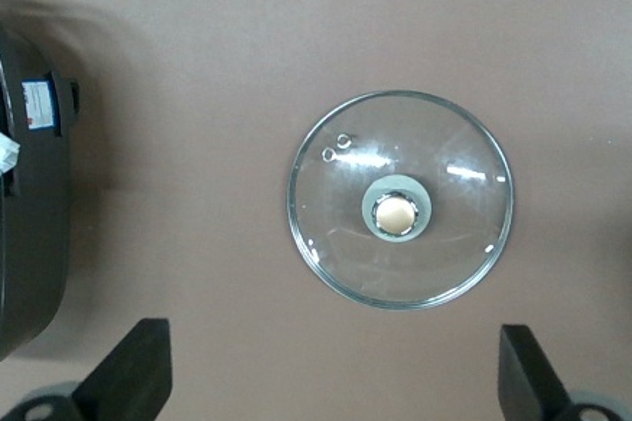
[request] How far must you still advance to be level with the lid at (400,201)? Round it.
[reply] 40 centimeters.
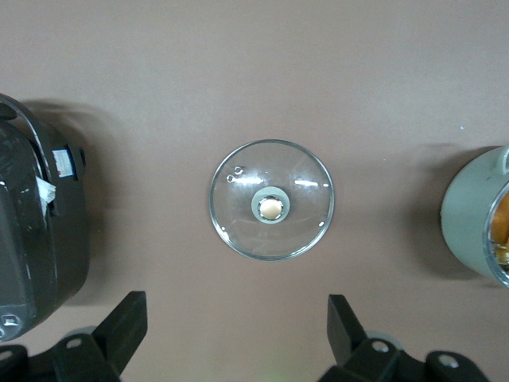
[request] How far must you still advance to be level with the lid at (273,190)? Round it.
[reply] 42 centimeters.
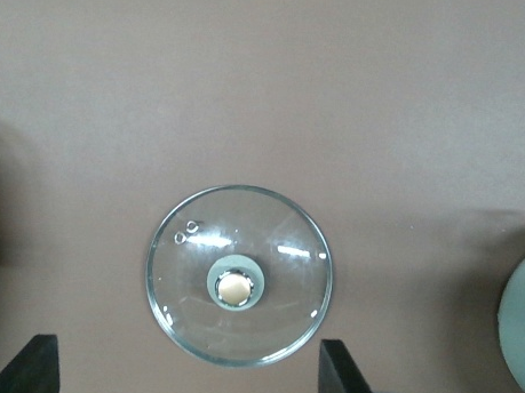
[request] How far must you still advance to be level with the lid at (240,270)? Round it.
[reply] 38 centimeters.
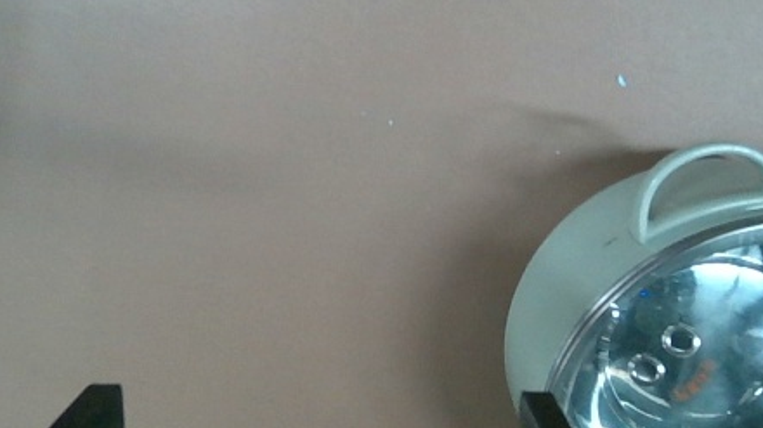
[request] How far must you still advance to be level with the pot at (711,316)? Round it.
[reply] 25 centimeters.
